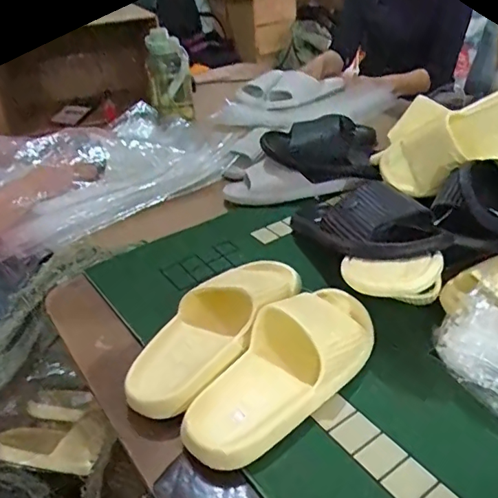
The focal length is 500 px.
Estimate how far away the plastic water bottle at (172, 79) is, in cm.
122.5
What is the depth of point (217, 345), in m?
0.511
